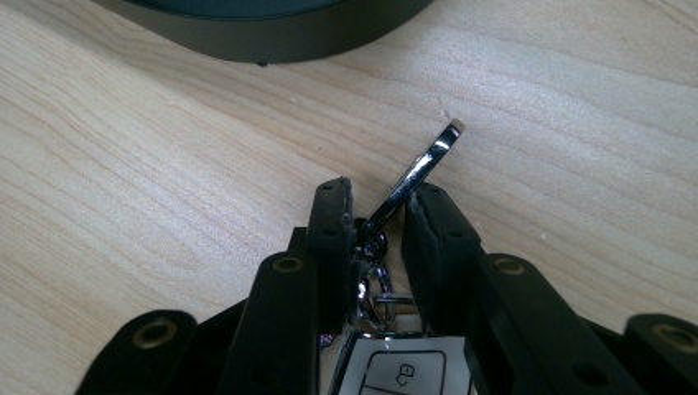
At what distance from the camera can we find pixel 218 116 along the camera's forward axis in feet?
0.38

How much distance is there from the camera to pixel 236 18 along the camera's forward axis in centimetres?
8.4

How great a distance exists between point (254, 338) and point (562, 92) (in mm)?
108

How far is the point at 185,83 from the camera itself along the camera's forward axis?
11.6 cm

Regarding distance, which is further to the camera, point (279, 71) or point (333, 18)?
point (279, 71)

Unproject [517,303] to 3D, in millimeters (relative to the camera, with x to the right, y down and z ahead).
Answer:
(28, 18, 59)

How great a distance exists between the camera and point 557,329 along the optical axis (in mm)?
54

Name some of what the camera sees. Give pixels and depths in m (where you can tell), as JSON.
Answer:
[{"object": "shiny metal clip", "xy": [417, 168], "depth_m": 0.107}, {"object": "white tag", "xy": [399, 366]}]

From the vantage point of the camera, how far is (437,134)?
110 mm

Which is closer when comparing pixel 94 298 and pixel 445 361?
pixel 445 361

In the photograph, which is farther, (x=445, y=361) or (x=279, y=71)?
(x=279, y=71)

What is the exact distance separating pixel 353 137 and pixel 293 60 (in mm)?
30

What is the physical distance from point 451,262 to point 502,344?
0.02 m

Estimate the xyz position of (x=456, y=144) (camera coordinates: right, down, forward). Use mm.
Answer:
(33, -16, 109)

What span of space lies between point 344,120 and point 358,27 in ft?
0.09

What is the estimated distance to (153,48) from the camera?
11.6 cm

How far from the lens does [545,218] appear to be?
0.352 feet

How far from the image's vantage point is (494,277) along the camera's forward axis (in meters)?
0.07
